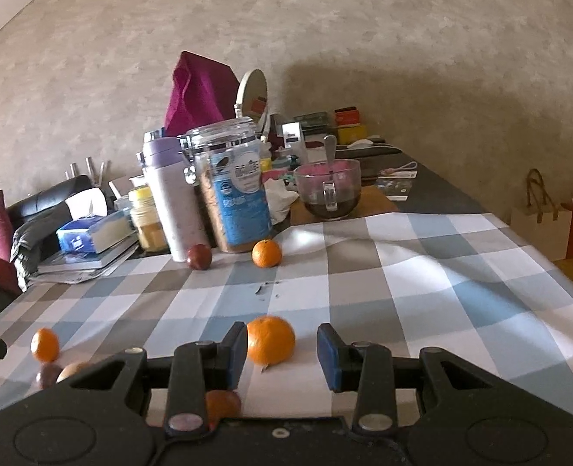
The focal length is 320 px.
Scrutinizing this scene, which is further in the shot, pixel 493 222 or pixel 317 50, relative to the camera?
pixel 317 50

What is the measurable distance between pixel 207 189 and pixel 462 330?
362 mm

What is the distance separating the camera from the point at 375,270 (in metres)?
0.36

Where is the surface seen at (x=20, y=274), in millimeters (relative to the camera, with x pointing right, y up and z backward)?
(-734, -102, -663)

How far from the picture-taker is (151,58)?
4.625 ft

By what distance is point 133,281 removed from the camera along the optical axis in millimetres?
450

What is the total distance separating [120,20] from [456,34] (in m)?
1.75

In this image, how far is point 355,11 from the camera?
123.8cm

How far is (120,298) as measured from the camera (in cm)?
40.6

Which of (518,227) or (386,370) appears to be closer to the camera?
(386,370)

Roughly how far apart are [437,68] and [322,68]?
55.6 cm

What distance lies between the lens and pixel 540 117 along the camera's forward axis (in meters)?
1.26

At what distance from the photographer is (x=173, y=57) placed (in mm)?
1406

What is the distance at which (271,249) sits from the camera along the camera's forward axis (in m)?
0.41

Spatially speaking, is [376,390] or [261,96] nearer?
[376,390]

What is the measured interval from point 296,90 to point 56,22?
1.64 meters

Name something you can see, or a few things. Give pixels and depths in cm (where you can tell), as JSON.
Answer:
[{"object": "plum", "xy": [200, 257], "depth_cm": 43.2}, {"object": "glass mug", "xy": [329, 189]}, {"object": "small mandarin", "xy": [267, 253], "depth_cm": 40.6}]

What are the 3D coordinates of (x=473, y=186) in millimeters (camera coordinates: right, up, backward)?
(963, 250, -1465)
